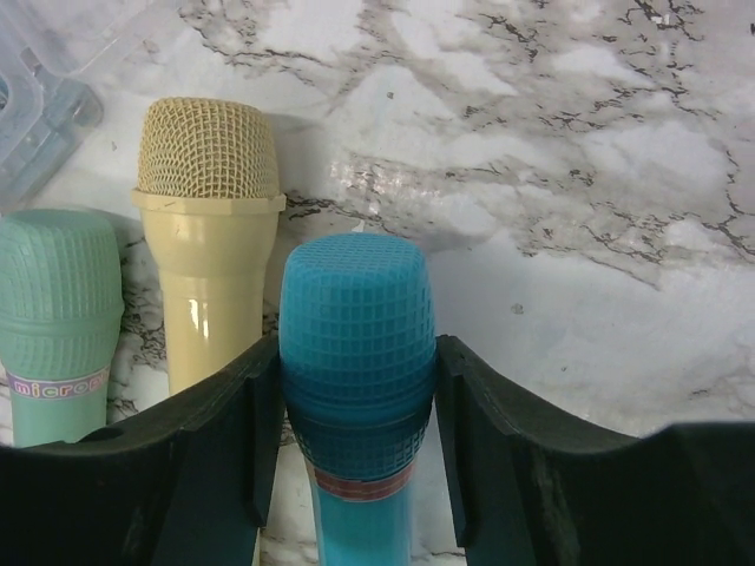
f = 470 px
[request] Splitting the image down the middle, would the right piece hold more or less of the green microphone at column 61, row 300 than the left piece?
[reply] Less
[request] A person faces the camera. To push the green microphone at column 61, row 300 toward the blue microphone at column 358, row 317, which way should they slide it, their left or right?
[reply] Left
